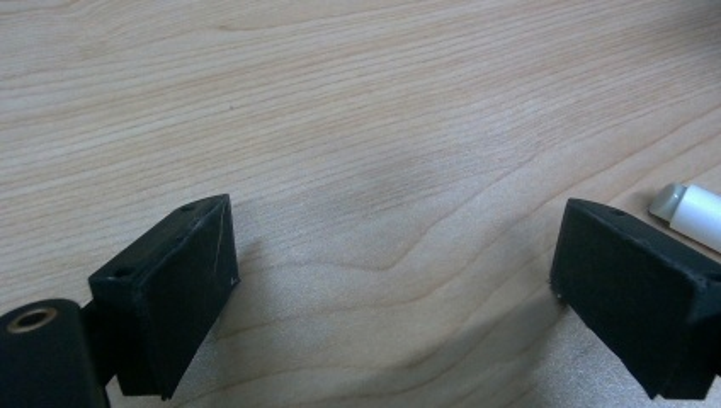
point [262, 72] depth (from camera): 5 in
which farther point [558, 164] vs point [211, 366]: point [558, 164]
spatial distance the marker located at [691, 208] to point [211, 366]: 5 in
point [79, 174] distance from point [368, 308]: 4 in
